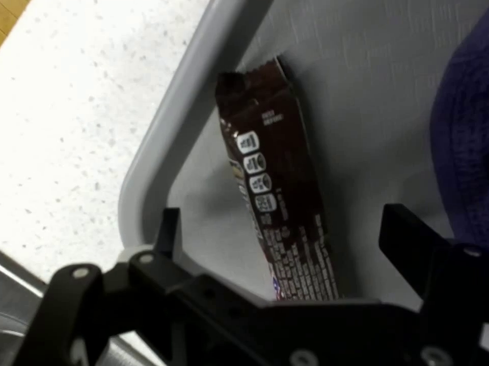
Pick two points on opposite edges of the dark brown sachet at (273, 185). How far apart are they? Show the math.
Real size ≈ 3.0 cm
Opposite edges: (242, 193), (316, 176)
Apparent size = √((316 − 242)² + (193 − 176)²) = 76 px
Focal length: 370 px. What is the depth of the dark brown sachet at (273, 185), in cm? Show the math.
Depth = focal length × real size / apparent size = 370 × 3.0 / 76 = 14.6 cm
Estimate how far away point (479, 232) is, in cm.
16.4
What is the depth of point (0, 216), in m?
0.20
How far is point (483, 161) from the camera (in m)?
0.15
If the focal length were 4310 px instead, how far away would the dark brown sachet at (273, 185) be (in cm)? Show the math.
Depth = focal length × real size / apparent size = 4310 × 3.0 / 76 = 170.1 cm
